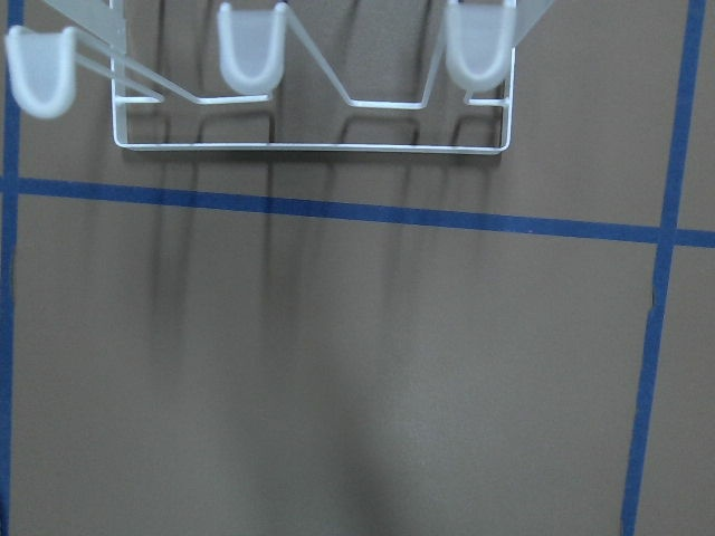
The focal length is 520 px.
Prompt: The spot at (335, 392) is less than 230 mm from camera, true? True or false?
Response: False

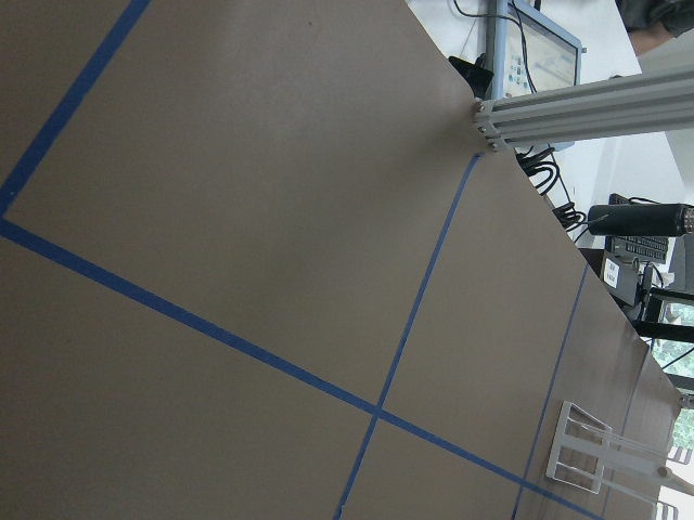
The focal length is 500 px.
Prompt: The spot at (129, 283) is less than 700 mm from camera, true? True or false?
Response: True

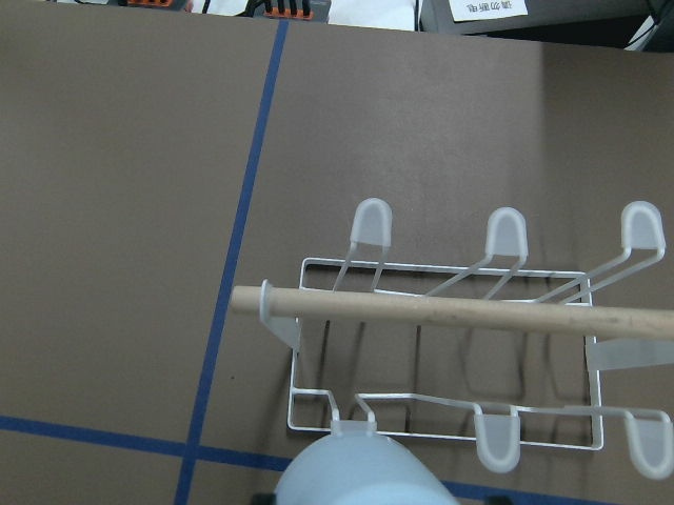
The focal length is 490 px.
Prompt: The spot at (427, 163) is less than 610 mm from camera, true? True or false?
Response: True

